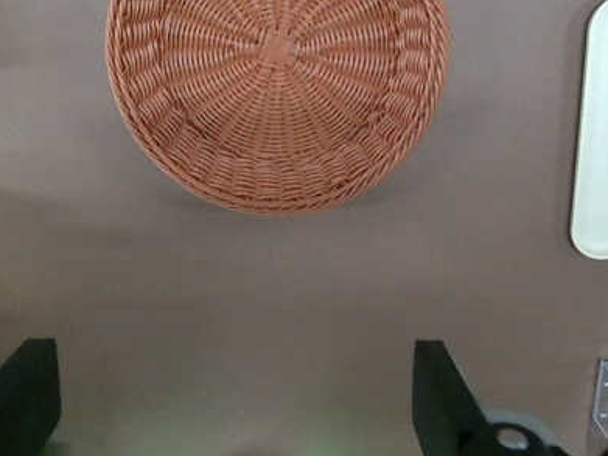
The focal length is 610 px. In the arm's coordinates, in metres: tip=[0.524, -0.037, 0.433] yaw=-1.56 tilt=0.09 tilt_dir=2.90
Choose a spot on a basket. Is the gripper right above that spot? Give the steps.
Basket: pixel (276, 35)
Where the gripper would land: (280, 98)
Gap right in the image ≈ -0.003 m
Gap up in the image ≈ 0.060 m
Image right, in the arm's axes = (cos(yaw), sin(yaw)) = (cos(-1.56), sin(-1.56)) = (0.011, -1.000)
Image up, in the arm's axes = (-sin(yaw), cos(yaw)) = (1.000, 0.011)
Move = gap right × image right + gap up × image up = -0.003 × (0.011, -1.000) + 0.060 × (1.000, 0.011) = (0.060, 0.004) m
Target = tip + move = (0.524, -0.037) + (0.060, 0.004) = (0.584, -0.033) m
Length of the move = √(0.060² + 0.004²) = 0.060 m
Lined up (within 0.02 m)? 0.060 ≥ 0.02, so no
